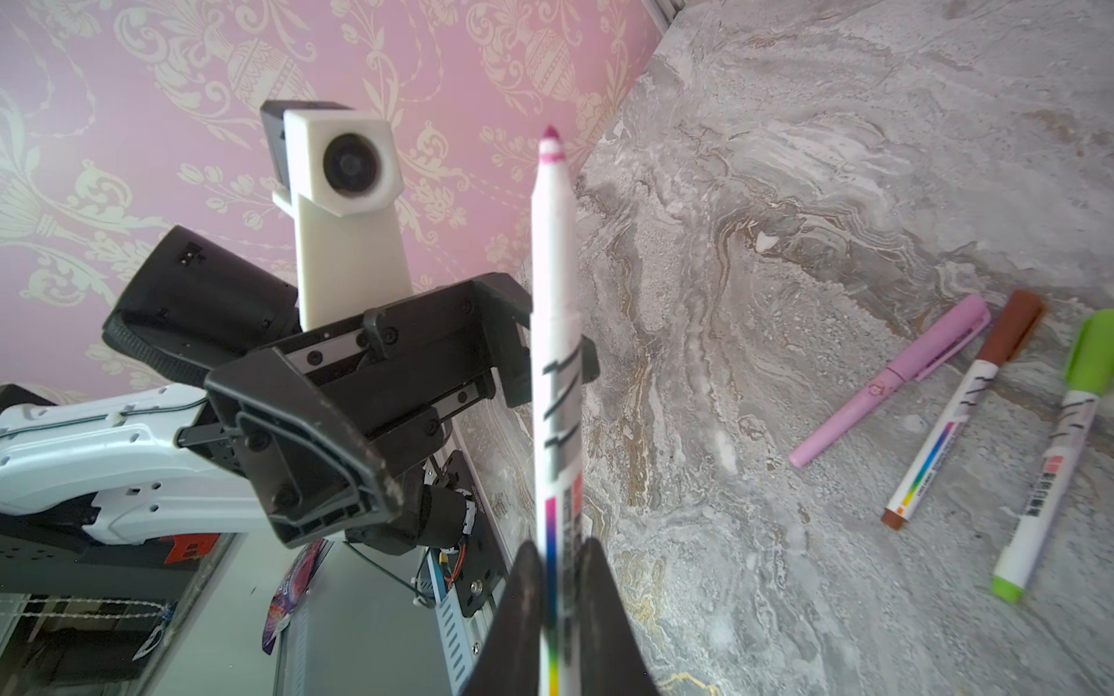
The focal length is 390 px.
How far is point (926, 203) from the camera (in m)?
0.274
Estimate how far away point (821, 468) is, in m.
0.258
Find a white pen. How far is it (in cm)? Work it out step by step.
Location: (554, 301)
Endpoints: (532, 412), (581, 410)
Size in pixels = sqrt((581 - 532)^2 + (412 - 410)^2) = 49 px
True size ≈ 1.0 cm
Depth = focal length * true size / size in pixels = 390 * 1.0 / 49 = 8.0 cm
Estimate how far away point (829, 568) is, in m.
0.235
